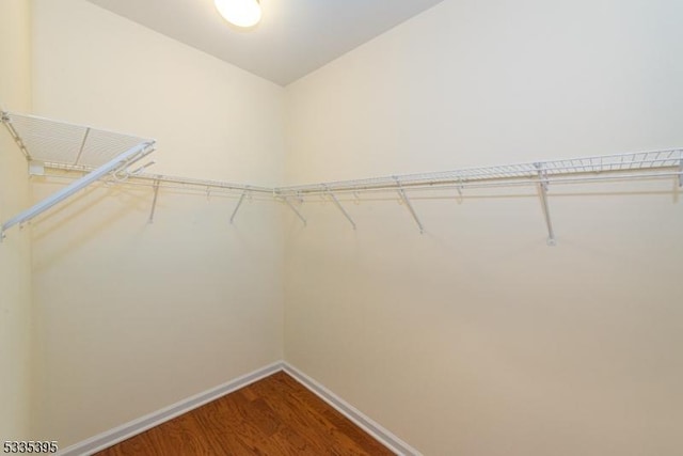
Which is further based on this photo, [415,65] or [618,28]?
[415,65]

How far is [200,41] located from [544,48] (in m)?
2.01

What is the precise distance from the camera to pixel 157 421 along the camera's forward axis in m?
1.86

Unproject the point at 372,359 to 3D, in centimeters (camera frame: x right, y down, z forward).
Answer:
(21, 86, 185)

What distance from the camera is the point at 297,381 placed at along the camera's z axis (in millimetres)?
2373

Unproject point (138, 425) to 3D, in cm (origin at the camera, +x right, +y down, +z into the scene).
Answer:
(-129, 125, 179)

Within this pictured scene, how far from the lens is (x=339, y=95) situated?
203 cm

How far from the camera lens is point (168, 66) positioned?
6.13 feet

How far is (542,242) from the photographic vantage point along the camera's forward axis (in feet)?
3.92

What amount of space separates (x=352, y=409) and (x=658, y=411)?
1.55 m

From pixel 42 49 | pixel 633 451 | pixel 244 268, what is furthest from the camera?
pixel 244 268

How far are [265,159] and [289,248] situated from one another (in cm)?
79

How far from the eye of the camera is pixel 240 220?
227 cm

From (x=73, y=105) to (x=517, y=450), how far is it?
2.80 m

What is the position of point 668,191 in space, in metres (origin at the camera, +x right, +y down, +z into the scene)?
(1.10, -0.12, 0.95)

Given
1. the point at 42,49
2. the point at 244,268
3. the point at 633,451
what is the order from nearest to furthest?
the point at 633,451 < the point at 42,49 < the point at 244,268

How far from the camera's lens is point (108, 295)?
1675 millimetres

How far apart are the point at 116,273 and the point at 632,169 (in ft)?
8.31

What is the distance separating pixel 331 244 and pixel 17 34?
179cm

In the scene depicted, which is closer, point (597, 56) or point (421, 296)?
point (597, 56)

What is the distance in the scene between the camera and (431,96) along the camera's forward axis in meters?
1.54

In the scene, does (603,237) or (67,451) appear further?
(67,451)

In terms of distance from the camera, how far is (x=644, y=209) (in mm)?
986
